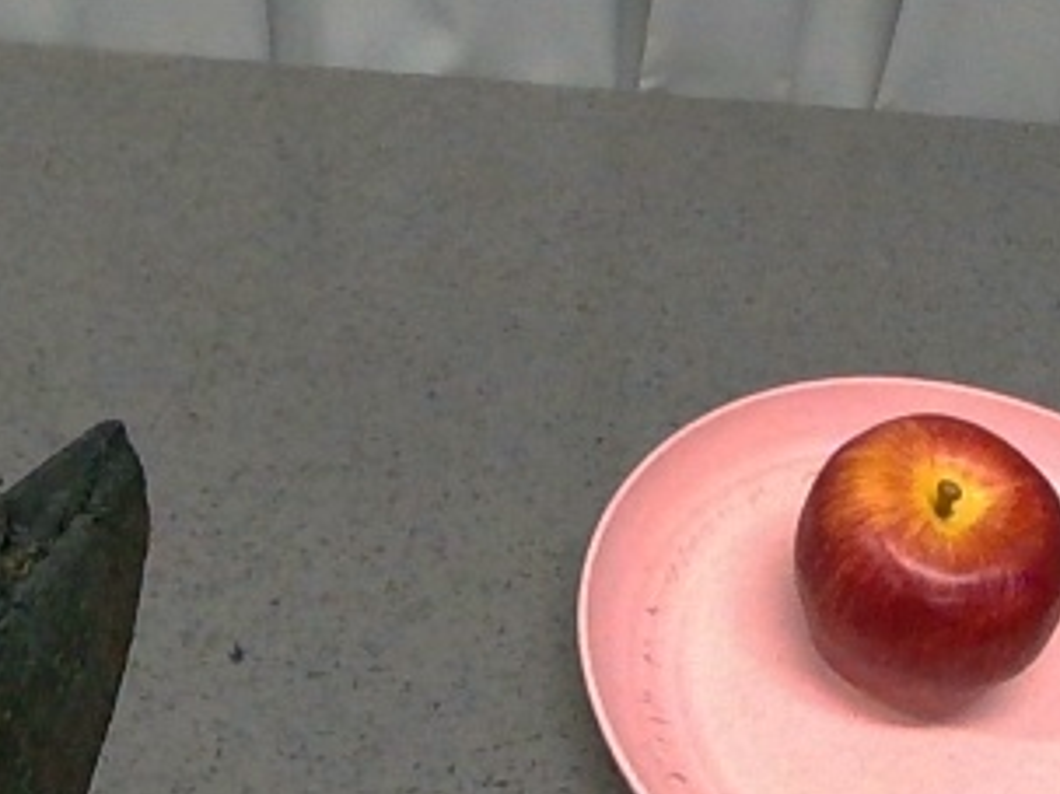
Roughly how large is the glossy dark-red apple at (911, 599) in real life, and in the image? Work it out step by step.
Real size ≈ 8.3 cm
Endpoints: (866, 690), (994, 434)
Apparent size = sqrt((994 - 866)^2 + (690 - 434)^2) = 286 px
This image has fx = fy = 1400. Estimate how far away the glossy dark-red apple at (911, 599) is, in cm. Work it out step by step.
Depth = focal length * real size / apparent size = 1400 * 8.3 / 286 = 40.6 cm
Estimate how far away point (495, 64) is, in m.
0.746
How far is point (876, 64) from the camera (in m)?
0.740
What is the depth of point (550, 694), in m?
0.418
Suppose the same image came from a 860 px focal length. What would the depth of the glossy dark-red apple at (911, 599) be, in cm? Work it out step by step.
Depth = focal length * real size / apparent size = 860 * 8.3 / 286 = 25.0 cm
